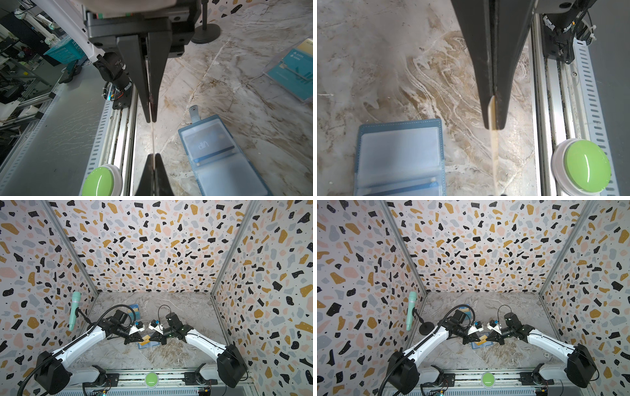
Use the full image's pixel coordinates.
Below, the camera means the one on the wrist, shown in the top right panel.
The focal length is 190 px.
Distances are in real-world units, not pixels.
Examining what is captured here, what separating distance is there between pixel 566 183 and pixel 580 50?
28.1cm

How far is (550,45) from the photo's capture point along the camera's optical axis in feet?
1.248

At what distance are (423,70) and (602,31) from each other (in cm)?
44.8

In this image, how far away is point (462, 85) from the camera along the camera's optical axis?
0.318 m

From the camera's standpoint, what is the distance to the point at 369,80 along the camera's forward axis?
0.978 ft

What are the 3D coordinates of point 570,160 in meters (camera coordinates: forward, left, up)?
(0.261, -0.146, -0.087)

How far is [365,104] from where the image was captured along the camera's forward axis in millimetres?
283

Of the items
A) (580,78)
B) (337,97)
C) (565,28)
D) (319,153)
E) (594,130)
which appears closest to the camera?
(319,153)

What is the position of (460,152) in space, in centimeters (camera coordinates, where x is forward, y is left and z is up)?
(27.4, 1.8, -7.4)

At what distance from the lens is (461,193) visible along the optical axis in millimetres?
252

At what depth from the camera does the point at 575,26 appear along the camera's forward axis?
0.380 metres

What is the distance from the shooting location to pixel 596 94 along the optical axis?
1.172 ft

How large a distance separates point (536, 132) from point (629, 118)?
215mm

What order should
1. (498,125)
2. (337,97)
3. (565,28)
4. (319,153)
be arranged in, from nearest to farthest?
(498,125) → (319,153) → (337,97) → (565,28)

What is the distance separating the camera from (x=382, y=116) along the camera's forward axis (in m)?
0.280

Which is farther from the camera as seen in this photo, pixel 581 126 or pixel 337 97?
pixel 581 126

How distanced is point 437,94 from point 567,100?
241 mm

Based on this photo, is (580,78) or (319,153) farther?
(580,78)

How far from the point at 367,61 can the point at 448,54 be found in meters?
0.123

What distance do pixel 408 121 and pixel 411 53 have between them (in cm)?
11.1

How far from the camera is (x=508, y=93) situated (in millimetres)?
93

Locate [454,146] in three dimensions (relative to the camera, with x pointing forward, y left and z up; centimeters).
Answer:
(27.6, 2.5, -6.7)

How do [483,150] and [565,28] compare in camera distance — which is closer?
[483,150]
